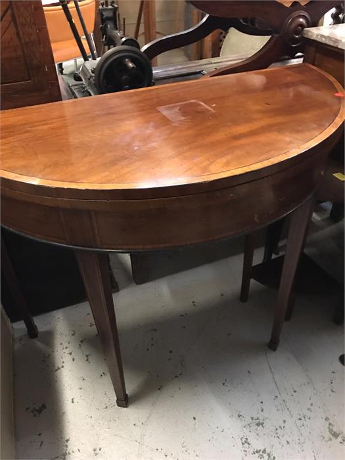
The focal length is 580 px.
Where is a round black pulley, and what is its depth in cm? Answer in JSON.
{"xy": [123, 70], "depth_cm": 194.9}
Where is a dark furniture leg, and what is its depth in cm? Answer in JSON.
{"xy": [104, 315], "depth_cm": 168.7}
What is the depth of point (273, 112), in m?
1.614
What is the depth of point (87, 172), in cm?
140.0
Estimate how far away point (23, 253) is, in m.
2.102
